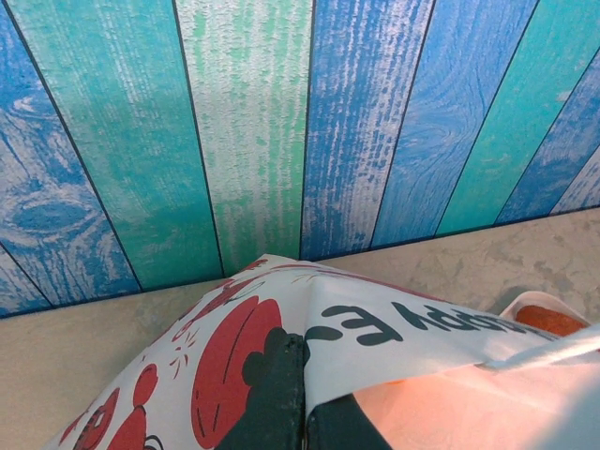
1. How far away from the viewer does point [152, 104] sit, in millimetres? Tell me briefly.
277 mm, roughly.
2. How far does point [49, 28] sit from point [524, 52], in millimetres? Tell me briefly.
About 375 mm apart.
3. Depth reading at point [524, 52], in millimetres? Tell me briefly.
Roughly 328 mm.
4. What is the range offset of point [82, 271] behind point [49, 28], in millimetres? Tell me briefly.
Close to 155 mm.
